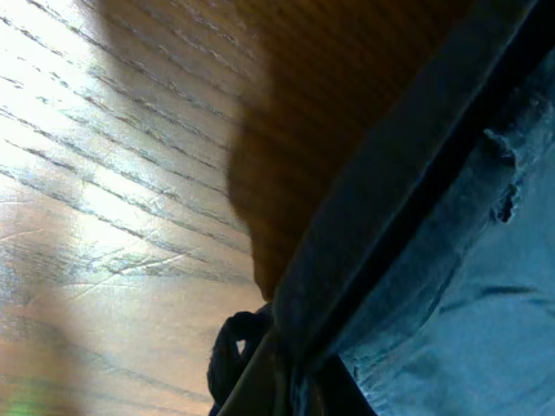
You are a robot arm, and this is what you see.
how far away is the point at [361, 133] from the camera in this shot 0.124 m
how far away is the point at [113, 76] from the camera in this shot 0.098 m
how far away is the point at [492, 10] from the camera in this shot 0.110 m
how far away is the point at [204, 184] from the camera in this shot 0.122 m
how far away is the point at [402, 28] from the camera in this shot 0.107 m
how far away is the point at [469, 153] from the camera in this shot 0.139 m
